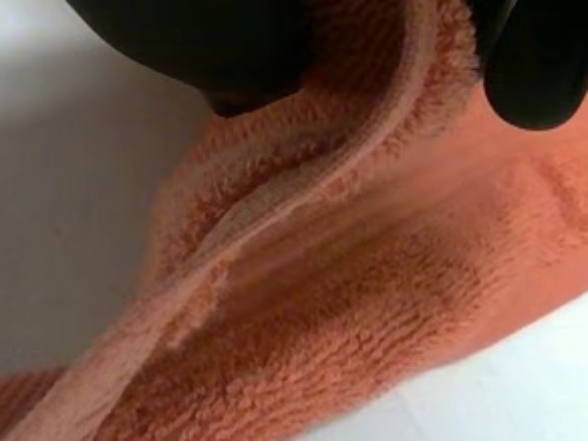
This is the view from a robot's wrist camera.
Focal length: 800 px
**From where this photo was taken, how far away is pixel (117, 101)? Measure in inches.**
7.1 in

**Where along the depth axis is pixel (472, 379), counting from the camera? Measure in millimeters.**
202 mm

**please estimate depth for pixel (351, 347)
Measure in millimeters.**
177 mm

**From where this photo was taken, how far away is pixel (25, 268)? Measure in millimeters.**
154 mm

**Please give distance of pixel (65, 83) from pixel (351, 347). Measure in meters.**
0.083 m

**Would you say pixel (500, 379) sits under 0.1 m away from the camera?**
no

